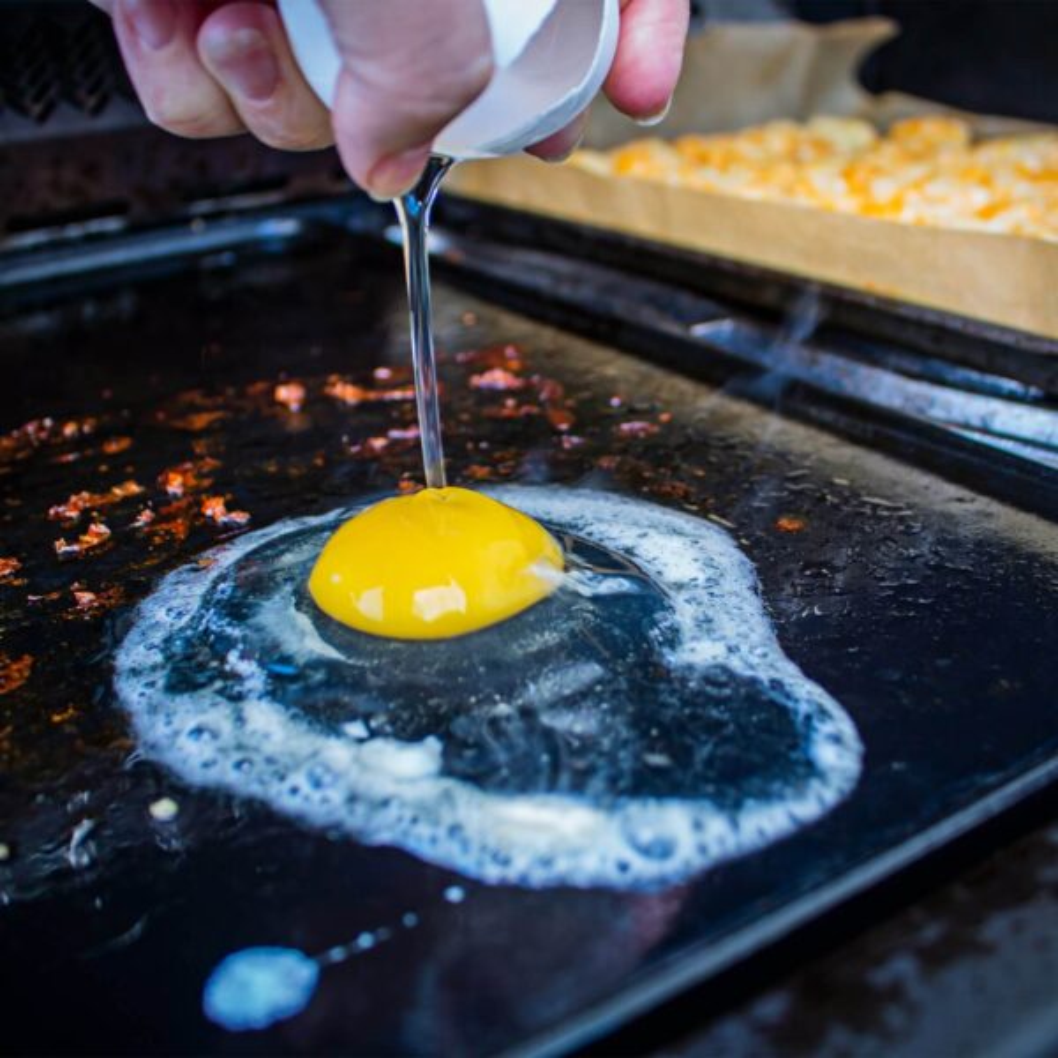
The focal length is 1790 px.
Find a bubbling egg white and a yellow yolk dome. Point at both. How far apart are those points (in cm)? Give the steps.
Bubbling egg white: at (501, 704), depth: about 26.0 cm
Yellow yolk dome: at (434, 565), depth: about 27.8 cm
Offset in the image plane: about 2.3 cm
Depth offset = 27.8 - 26.0 = 1.8 cm
Distance = sqrt(offset in the image plane^2 + depth offset^2) = sqrt(2.3^2 + 1.8^2) = 2.9 cm
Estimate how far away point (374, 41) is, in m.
0.21
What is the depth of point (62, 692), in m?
0.27
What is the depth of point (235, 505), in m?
0.33
